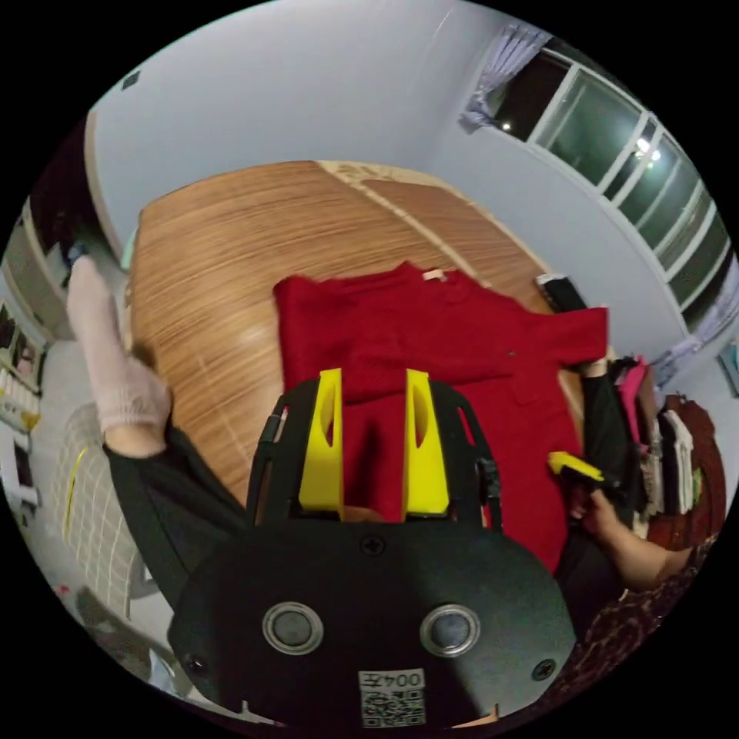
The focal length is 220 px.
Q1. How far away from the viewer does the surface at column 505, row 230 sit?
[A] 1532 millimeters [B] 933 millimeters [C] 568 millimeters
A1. B

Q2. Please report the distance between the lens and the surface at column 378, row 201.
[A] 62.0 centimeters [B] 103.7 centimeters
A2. A

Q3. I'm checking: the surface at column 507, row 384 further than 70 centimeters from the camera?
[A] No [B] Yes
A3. A

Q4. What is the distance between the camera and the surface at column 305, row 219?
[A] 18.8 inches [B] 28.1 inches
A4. A

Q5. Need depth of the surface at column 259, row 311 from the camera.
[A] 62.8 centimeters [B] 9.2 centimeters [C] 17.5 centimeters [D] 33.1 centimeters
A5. D

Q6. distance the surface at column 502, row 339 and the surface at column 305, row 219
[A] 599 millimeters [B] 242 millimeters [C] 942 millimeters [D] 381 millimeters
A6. A

